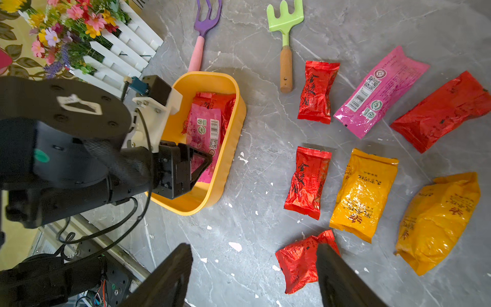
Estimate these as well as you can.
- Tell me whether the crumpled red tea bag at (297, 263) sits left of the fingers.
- Nope.
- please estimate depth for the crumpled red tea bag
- 25.0 cm.
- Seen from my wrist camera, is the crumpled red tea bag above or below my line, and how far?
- Down 15.5 cm.
